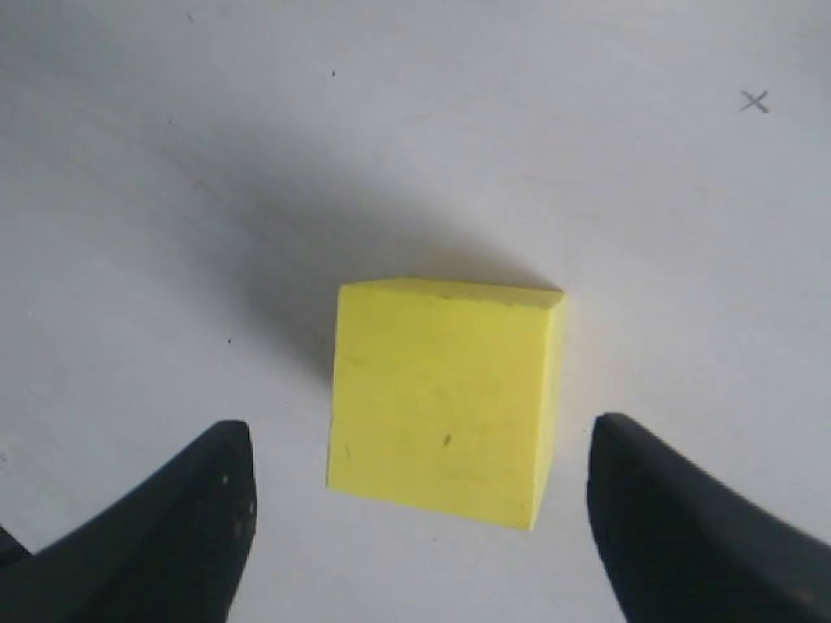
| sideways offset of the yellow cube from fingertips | 0.008 m to the right |
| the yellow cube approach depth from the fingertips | 0.051 m |
